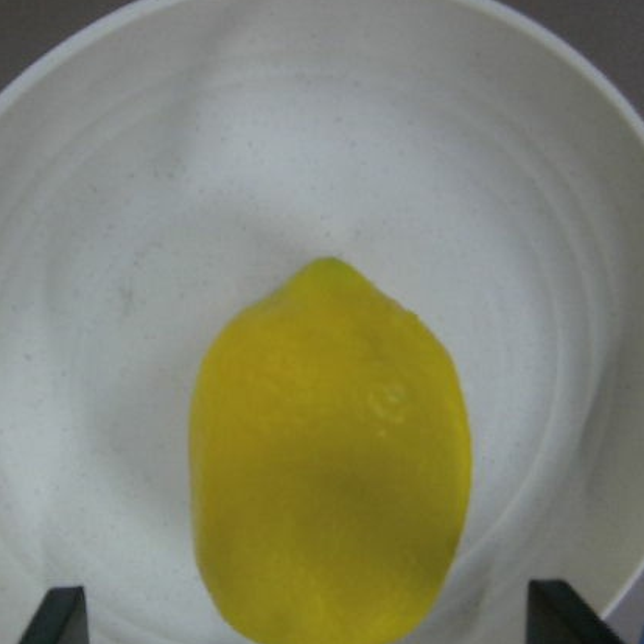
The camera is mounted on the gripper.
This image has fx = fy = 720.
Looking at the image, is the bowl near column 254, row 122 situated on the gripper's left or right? It's left for the bowl near column 254, row 122.
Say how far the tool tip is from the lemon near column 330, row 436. The fingertips are 0.05 m from the lemon near column 330, row 436.
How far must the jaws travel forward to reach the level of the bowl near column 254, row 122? Roughly 0.02 m ahead of the tips.
